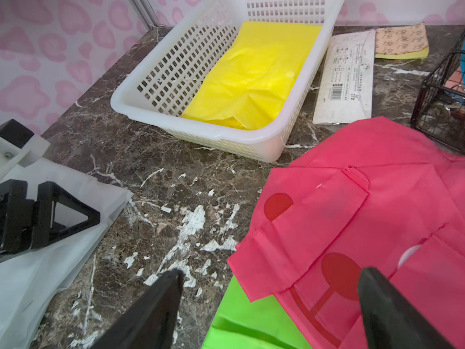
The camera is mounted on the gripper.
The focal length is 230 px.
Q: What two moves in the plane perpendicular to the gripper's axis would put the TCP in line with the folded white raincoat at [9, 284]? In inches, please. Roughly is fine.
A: The in-plane displacement from the gripper axis to the folded white raincoat at [9, 284] amounts to 12 inches left and 7 inches down.
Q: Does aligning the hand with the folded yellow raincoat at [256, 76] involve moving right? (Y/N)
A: N
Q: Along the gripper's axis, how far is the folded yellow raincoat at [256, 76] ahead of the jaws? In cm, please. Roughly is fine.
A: 32 centimeters or so.
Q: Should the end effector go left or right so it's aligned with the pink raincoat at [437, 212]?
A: I'm going with right.
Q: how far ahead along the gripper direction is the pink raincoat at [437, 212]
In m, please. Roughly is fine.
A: 0.11 meters more.
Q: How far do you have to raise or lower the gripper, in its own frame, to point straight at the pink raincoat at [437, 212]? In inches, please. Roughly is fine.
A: The gripper's vertical error to the pink raincoat at [437, 212], expressed in its own frame, is 2 inches down.
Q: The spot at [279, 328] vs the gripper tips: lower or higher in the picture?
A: The spot at [279, 328] is lower in the picture.
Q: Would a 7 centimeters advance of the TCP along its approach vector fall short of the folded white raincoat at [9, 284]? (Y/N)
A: Y
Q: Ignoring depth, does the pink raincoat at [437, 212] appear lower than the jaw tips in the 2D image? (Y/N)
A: N.
